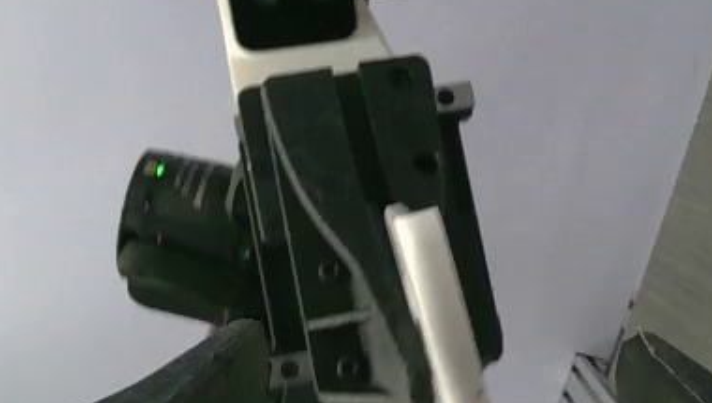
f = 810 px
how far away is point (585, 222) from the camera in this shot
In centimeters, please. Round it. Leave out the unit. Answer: 80
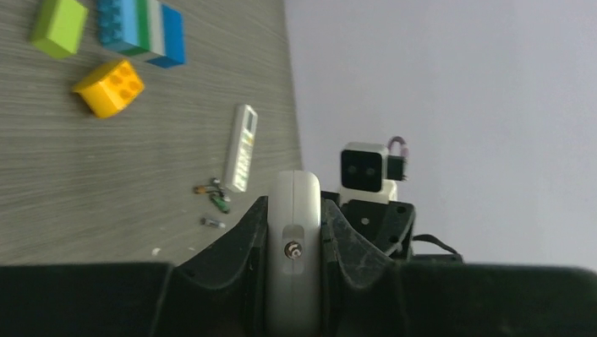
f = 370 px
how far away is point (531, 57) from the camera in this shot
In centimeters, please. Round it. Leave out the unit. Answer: 75
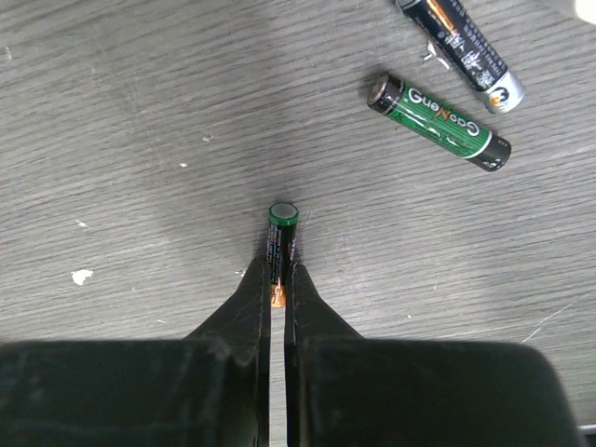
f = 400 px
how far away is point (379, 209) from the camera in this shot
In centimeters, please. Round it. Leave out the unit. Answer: 13
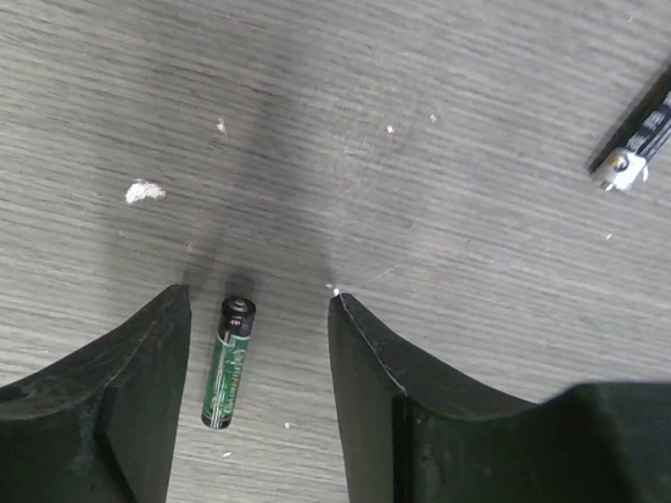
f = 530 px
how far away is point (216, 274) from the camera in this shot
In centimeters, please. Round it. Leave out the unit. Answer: 15
